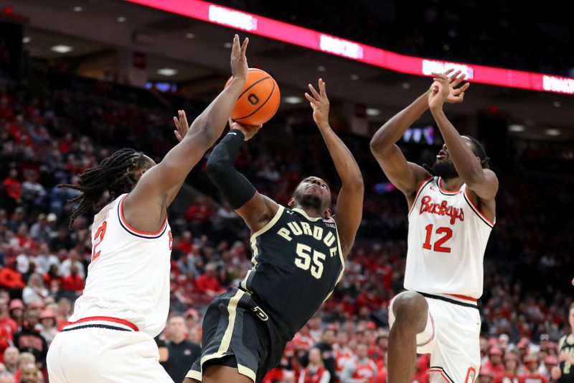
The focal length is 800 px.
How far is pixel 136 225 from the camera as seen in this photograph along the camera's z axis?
13.5 feet

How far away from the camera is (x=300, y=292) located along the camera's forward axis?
4781mm

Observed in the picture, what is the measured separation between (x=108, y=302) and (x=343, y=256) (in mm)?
1685

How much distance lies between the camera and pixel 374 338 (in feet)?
44.1

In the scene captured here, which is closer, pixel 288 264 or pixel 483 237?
pixel 288 264

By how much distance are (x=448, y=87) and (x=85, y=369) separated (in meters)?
2.98

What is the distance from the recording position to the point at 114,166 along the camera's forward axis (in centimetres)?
455

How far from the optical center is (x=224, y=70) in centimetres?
2770

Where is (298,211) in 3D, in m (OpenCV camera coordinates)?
(0.08, 0.13, 5.09)

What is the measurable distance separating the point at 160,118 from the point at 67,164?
6.49 metres

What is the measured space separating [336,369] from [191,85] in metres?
18.9

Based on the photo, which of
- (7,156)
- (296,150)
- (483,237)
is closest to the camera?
(483,237)

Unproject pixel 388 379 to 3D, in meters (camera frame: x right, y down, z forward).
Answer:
(0.66, 1.23, 5.21)

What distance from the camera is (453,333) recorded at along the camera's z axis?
548cm

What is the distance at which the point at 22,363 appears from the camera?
9391mm

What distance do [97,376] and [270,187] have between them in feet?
57.2

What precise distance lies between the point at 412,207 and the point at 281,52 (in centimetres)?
2115

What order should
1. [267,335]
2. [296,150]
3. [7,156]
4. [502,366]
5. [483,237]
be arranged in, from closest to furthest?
[267,335]
[483,237]
[502,366]
[7,156]
[296,150]

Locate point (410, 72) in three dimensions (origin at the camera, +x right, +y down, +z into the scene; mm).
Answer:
(3878, -3709, 24938)

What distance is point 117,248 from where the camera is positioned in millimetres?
4148

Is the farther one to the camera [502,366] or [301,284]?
[502,366]

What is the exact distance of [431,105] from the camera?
5301 millimetres

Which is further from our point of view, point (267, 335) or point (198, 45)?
point (198, 45)
